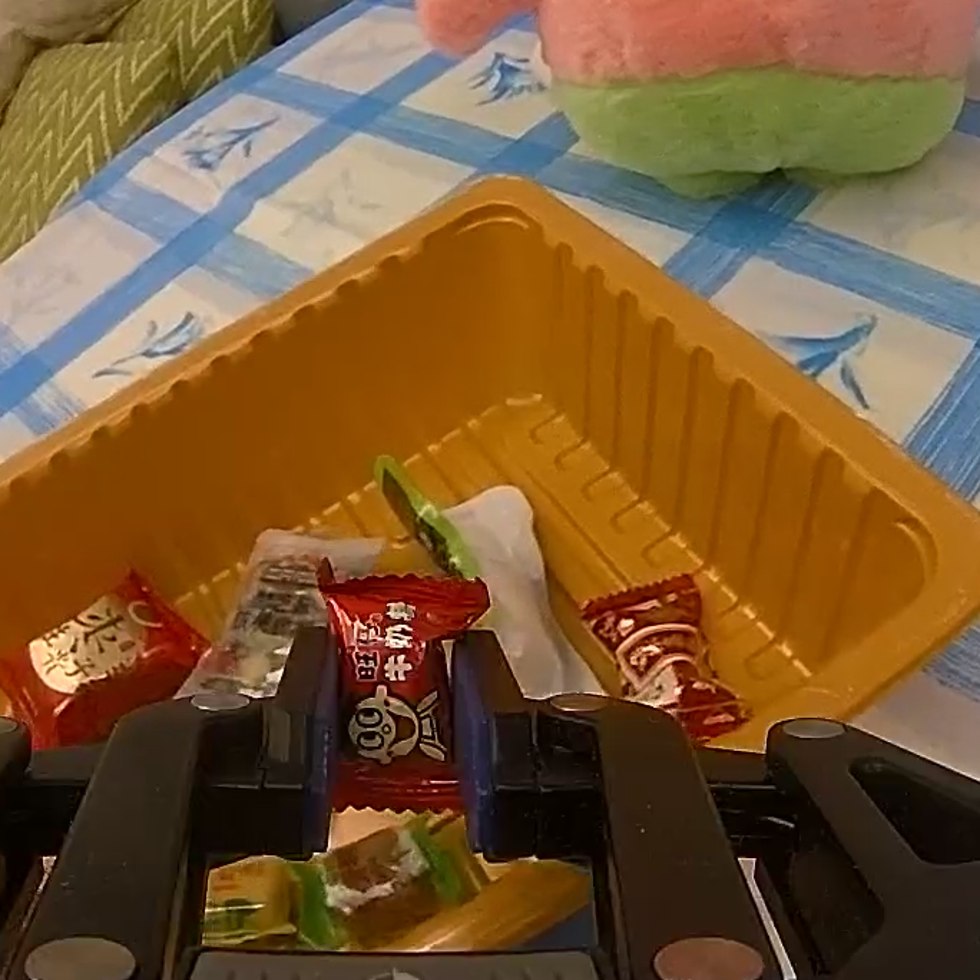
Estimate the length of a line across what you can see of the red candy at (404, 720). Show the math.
True size ≈ 3.3 cm
Endpoints: (404, 575), (404, 810)
Apparent size = 810 - 575 = 235 px
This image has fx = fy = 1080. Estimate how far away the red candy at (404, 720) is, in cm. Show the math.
Depth = focal length * true size / apparent size = 1080 * 3.3 / 235 = 15.2 cm
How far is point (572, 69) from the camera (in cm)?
37.2
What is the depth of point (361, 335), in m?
0.341
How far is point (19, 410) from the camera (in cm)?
46.2
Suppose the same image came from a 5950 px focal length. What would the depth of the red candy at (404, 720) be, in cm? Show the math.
Depth = focal length * true size / apparent size = 5950 * 3.3 / 235 = 83.6 cm
